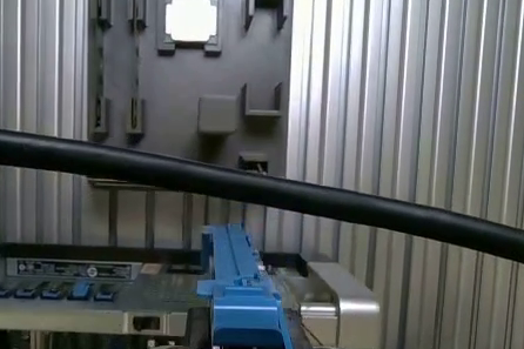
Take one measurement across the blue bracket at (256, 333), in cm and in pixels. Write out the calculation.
True span ~ 2.0 cm
Edge pixels: (212, 340), (288, 329)
Span in pixels = sqrt((288 - 212)**2 + (340 - 329)**2) = 77 px
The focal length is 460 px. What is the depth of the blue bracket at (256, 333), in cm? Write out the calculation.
Distance = focal length * true span / span in pixels = 460 * 2.0 / 77 = 11.9 cm
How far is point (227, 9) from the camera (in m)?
0.47
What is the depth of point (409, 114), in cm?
48.7
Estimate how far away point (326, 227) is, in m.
0.50
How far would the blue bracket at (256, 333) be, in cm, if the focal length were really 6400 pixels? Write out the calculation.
Distance = focal length * true span / span in pixels = 6400 * 2.0 / 77 = 166.2 cm
